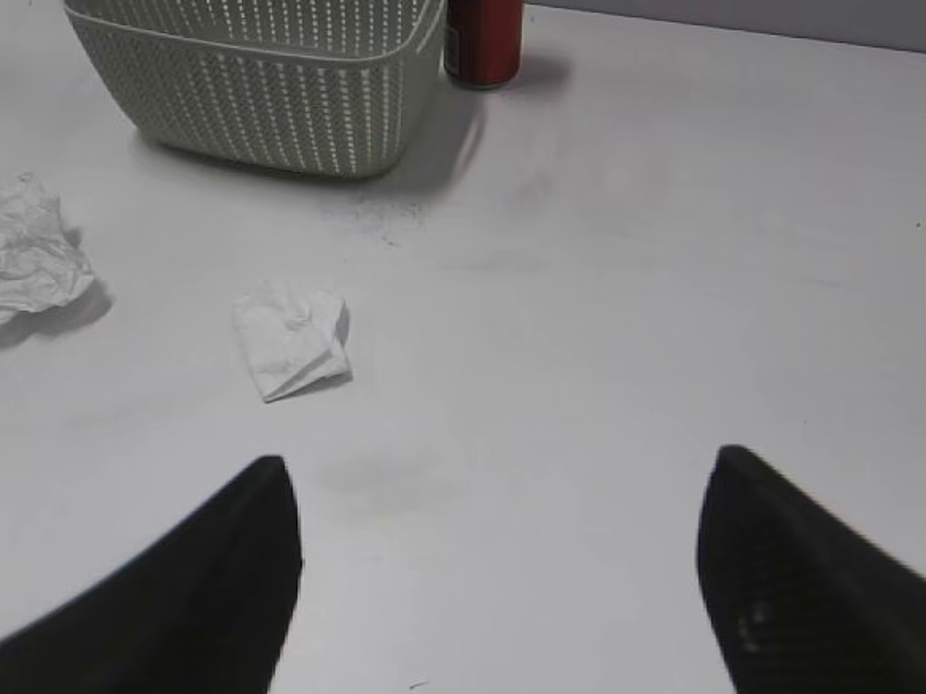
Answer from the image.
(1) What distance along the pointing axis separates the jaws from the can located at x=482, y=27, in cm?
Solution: 42.9
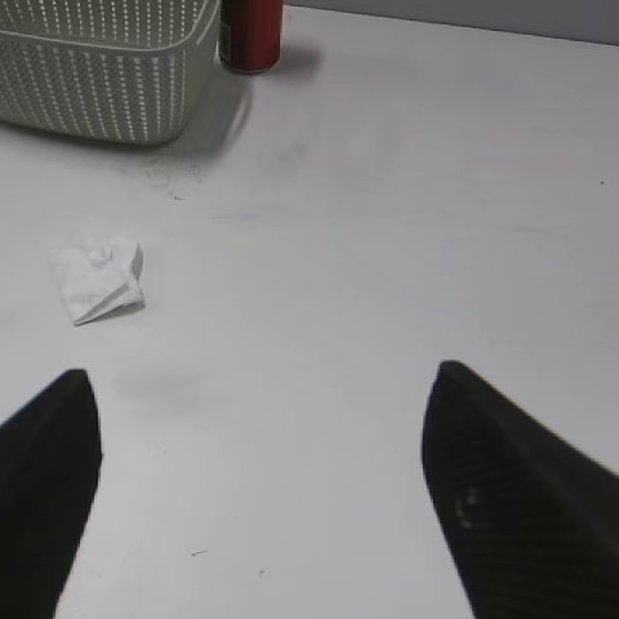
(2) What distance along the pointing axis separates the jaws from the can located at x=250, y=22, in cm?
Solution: 42.7
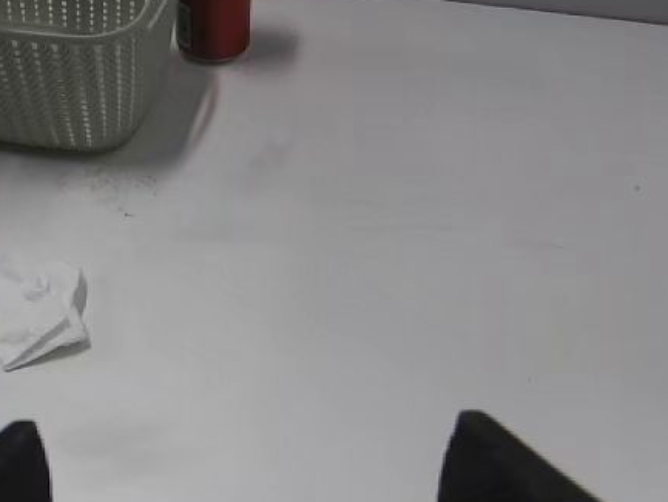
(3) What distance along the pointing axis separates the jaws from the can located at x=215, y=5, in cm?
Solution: 42.7
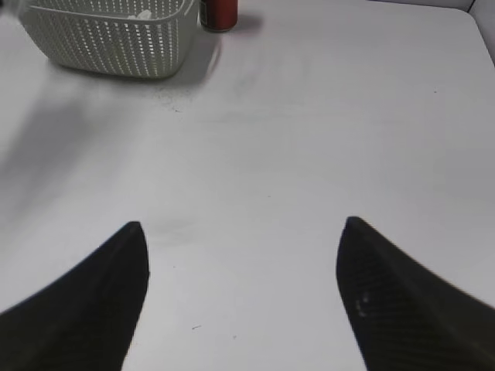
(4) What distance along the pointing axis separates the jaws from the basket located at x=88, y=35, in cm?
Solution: 33.9
